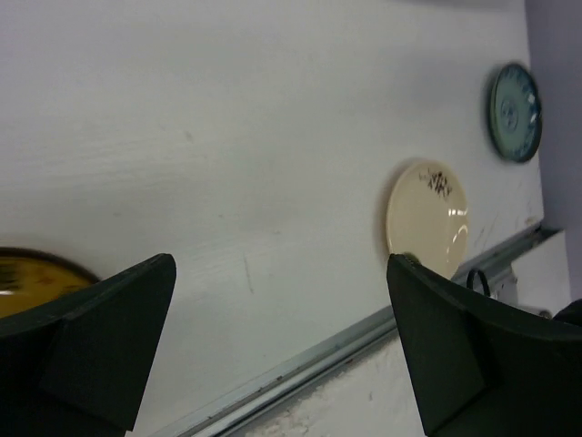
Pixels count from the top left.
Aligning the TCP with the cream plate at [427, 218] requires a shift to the right.
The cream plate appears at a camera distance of 408 mm.
